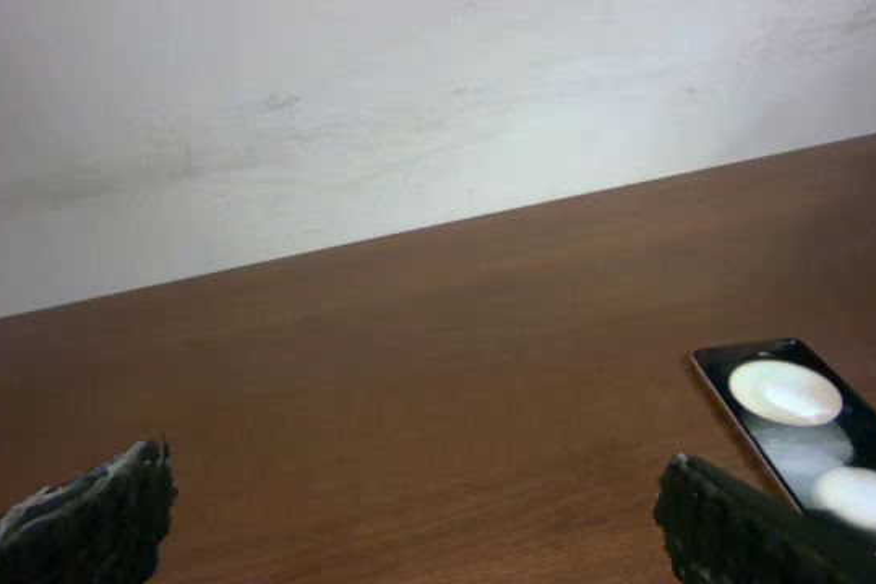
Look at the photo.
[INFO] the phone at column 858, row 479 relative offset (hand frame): Right 21.4 cm, down 12.4 cm and forward 12.0 cm
